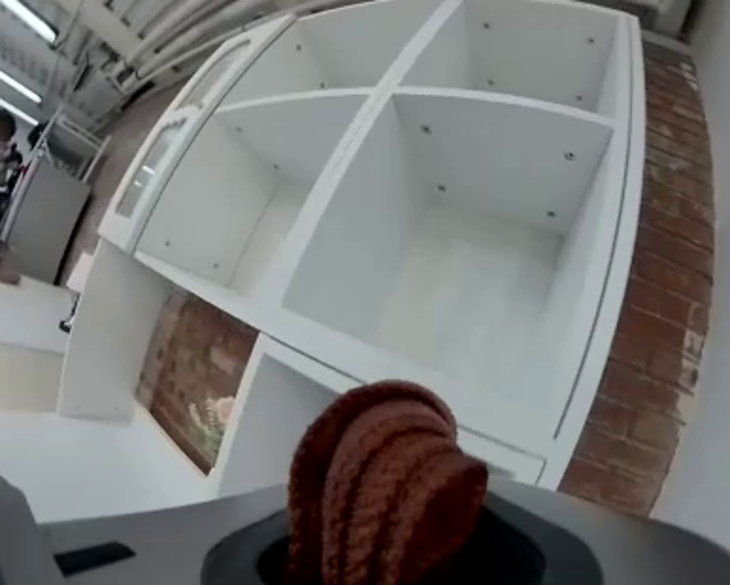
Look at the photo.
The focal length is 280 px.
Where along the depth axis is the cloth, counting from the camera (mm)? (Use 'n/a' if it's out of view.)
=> 39
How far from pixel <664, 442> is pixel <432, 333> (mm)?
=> 477
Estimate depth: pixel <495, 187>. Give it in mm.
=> 405
